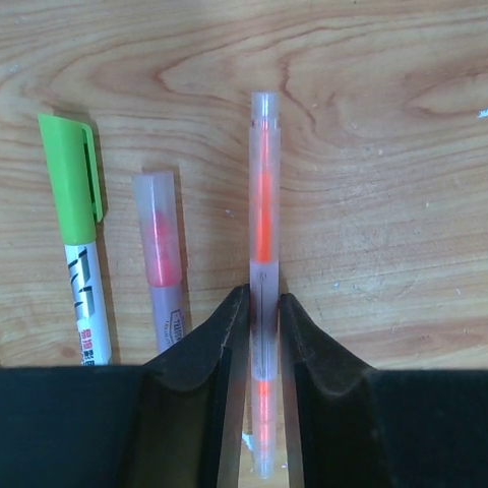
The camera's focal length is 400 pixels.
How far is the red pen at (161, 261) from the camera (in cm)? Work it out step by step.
Actual size ≈ 1.2 cm
Edge pixels: (145, 263), (180, 259)
Size in the image = √((180 − 145)² + (263 − 259)²) = 35 px
Depth = focal length × actual size / size in the image = 400 × 1.2 / 35 = 13.7 cm
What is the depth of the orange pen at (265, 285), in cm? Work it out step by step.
Actual size ≈ 1.0 cm
Edge pixels: (249, 285), (279, 285)
Size in the image = 279 − 249 = 30 px
Depth = focal length × actual size / size in the image = 400 × 1.0 / 30 = 13.3 cm
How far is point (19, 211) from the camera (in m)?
0.138
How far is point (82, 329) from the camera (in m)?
0.142
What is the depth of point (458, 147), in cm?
13.7
